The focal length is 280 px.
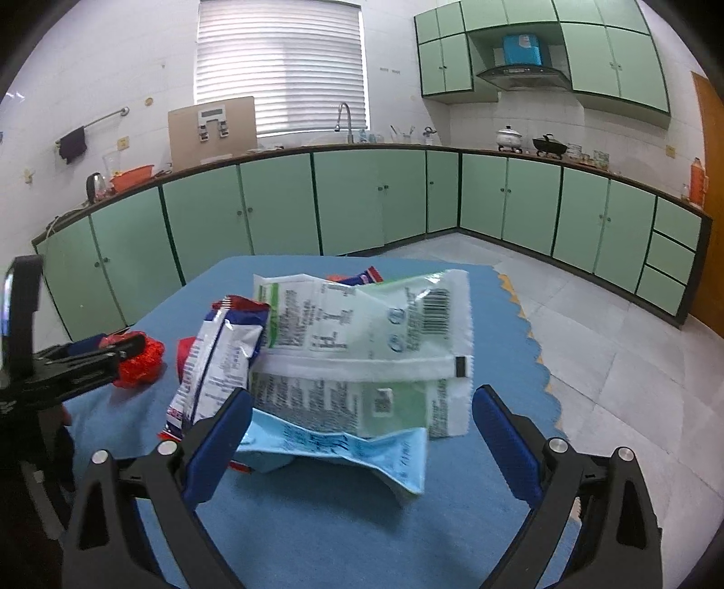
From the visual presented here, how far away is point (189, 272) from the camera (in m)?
1.296

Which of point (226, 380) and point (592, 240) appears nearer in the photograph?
point (226, 380)

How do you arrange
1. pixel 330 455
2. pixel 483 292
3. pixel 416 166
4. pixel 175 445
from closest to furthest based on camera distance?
pixel 175 445 → pixel 330 455 → pixel 483 292 → pixel 416 166

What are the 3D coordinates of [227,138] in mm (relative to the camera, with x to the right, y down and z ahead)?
(-795, -995, 1268)

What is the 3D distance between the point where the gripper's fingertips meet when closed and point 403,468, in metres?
0.046

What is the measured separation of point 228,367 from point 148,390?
0.148 metres

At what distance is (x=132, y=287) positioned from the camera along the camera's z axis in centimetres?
111.2

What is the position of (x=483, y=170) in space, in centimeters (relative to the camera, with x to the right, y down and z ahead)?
(98.6, -112.8, 191.4)

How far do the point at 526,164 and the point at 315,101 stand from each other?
5.482 feet

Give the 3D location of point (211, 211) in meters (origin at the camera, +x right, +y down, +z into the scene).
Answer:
(-0.796, -0.509, 1.240)

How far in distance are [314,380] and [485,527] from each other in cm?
14.6

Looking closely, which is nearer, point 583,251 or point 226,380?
point 226,380

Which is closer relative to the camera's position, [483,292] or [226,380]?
[226,380]

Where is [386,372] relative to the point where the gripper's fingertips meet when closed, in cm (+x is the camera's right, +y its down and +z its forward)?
(1.4, 0.4, 4.5)

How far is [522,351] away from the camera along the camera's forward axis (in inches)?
9.24

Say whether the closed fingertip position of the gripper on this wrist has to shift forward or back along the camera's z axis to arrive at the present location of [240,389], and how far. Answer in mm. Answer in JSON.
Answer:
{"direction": "back", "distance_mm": 31}

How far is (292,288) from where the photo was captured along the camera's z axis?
0.641ft

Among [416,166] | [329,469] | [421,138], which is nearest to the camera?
[329,469]

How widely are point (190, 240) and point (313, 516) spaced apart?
149.3cm

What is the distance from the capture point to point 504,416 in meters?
0.080

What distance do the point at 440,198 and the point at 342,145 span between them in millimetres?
988

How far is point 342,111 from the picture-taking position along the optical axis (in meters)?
1.810

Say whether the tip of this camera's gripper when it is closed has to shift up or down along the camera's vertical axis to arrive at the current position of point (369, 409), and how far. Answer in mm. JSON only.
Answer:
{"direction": "down", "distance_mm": 29}

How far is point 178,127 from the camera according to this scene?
106.5cm

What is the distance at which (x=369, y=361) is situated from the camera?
0.570ft

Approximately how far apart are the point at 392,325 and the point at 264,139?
204.3 centimetres

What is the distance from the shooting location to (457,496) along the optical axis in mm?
135
